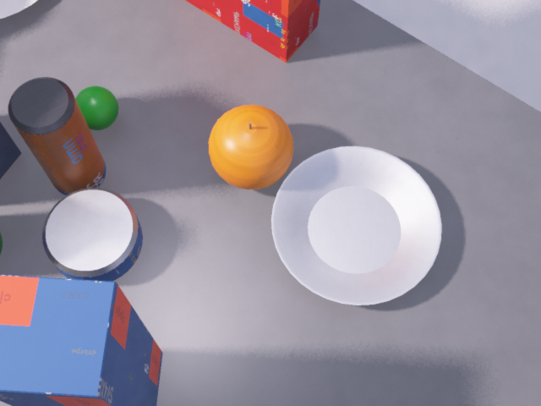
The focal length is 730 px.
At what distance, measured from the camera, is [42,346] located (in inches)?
16.83

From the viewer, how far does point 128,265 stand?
2.169ft

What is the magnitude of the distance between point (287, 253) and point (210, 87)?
0.661 feet

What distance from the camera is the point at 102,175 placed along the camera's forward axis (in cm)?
69.7

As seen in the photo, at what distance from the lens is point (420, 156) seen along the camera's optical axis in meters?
0.72

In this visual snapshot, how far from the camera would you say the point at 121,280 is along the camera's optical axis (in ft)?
2.20

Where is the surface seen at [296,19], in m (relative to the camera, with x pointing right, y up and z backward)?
(0.025, 0.179, -0.713)

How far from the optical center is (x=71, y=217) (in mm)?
655

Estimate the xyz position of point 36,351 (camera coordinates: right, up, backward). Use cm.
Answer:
(-13.6, -8.6, -42.6)

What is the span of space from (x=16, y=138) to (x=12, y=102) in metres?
0.15

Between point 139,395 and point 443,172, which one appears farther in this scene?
point 443,172

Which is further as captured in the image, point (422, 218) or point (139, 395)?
point (422, 218)

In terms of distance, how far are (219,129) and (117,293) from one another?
24.6cm

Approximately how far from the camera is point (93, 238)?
0.65 metres

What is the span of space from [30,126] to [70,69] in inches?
7.65

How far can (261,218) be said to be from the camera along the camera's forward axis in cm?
69.4
